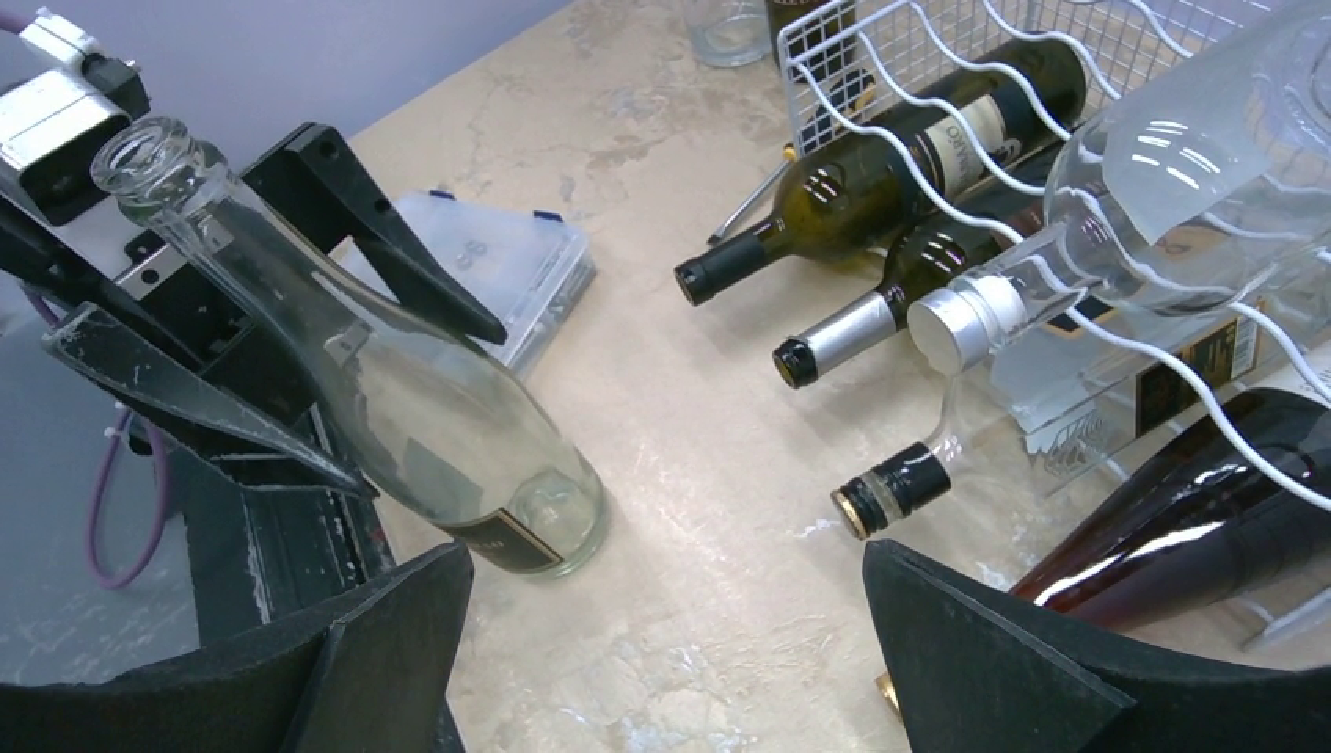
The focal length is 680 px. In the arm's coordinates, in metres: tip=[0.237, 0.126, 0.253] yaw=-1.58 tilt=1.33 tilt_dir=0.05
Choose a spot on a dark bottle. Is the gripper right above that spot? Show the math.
Dark bottle: at (879, 181)
Where the gripper would land: (789, 716)
Offset right in the picture ≈ 0.095 m
Offset up in the picture ≈ 0.290 m
Picture right, in the arm's axes = (cos(yaw), sin(yaw)) = (cos(-1.58), sin(-1.58)) = (-0.009, -1.000)
Picture up, in the arm's axes = (-sin(yaw), cos(yaw)) = (1.000, -0.009)
Move = offset right × picture right + offset up × picture up = 0.095 × (-0.009, -1.000) + 0.290 × (1.000, -0.009) = (0.289, -0.098) m
New position = tip + move = (0.237, 0.126) + (0.289, -0.098) = (0.526, 0.028) m
Length of the move = √(0.289² + (-0.098)²) = 0.305 m
Lined up (within 0.02 m)? 0.305 ≥ 0.02, so no
